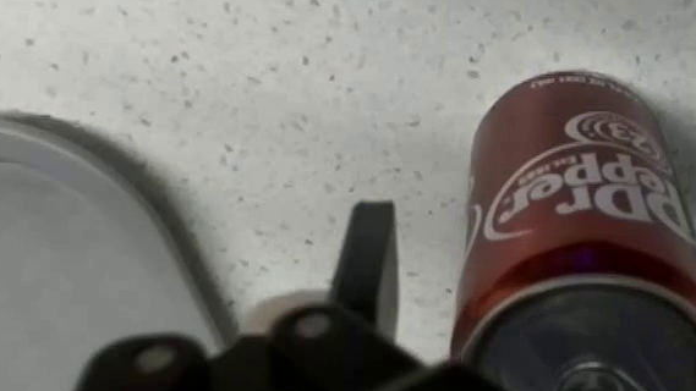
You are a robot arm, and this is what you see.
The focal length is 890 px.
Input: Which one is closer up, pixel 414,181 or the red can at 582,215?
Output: The red can at 582,215
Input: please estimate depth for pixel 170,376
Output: 107 mm
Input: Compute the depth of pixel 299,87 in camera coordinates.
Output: 266 mm
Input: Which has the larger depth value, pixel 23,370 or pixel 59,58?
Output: Pixel 23,370
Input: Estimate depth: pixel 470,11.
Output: 246 mm
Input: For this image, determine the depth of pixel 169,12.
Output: 262 mm
